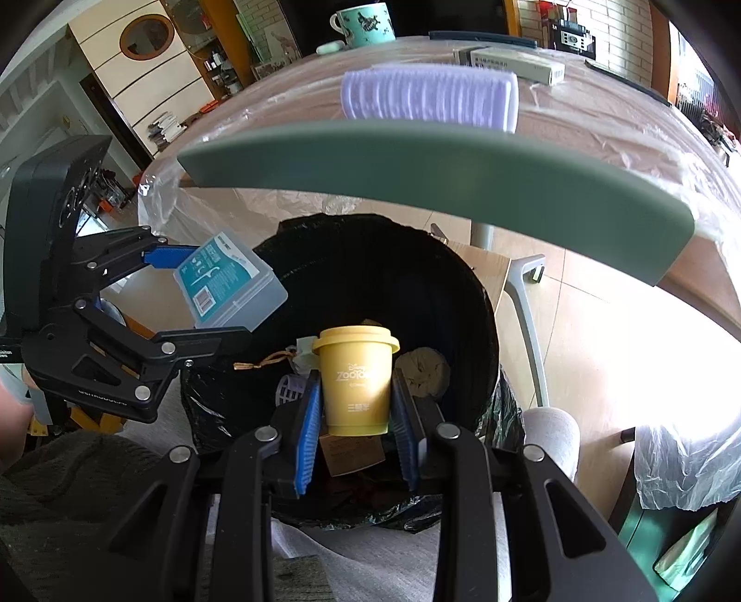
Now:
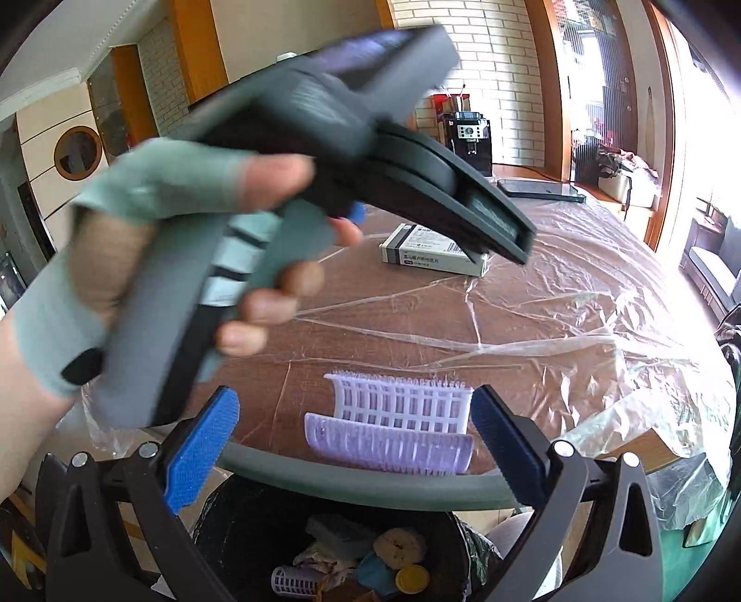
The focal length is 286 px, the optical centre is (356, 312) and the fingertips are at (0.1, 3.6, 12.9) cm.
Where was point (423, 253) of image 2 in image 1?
[493, 56]
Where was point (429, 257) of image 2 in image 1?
[498, 60]
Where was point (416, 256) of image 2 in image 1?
[486, 59]
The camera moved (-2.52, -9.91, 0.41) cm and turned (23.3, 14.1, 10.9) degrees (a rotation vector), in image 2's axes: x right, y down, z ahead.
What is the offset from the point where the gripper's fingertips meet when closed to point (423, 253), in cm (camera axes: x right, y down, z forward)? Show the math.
Match in image 1: (493, 56)
Lens distortion: too large to triangulate
Estimated depth ≈ 23.4 cm
Right of the camera ≈ 5.7 cm
Down from the camera ≈ -5.0 cm
Offset = (right, down, depth) - fingertips = (5.7, -5.0, 23.4) - (0.1, 3.6, 12.9) = (5.6, -8.6, 10.5) cm
Between the fingers? no
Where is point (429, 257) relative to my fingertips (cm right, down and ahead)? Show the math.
Match in image 1: (498, 60)
Lens distortion: too large to triangulate
Estimated depth ≈ 23.3 cm
Right of the camera ≈ 6.2 cm
Down from the camera ≈ -4.6 cm
Offset = (right, down, depth) - fingertips = (6.2, -4.6, 23.3) - (0.1, 3.6, 12.9) = (6.1, -8.2, 10.4) cm
Between the fingers? no
